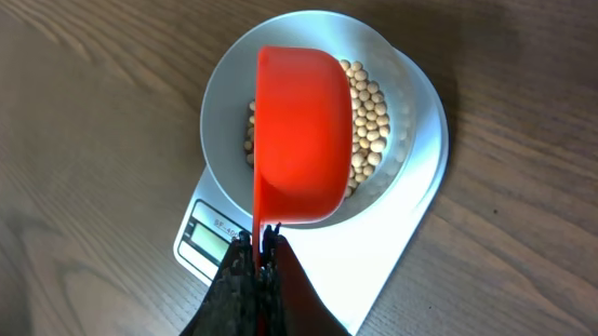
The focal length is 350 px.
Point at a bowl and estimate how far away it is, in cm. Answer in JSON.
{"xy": [328, 31], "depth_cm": 19.6}
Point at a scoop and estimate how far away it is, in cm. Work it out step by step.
Position in the image: (303, 120)
Edges: (255, 157), (349, 158)
Size in pixels = sqrt((349 - 255)**2 + (158 - 157)**2) = 94 px
Real size ~ 2.5 cm
Distance from the camera = focal length * real size / size in pixels = 350 * 2.5 / 94 = 9.3 cm
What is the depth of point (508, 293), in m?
0.210
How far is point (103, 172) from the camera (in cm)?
35.8
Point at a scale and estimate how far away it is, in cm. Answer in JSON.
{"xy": [349, 251], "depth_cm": 22.9}
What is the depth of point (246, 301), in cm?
6.7
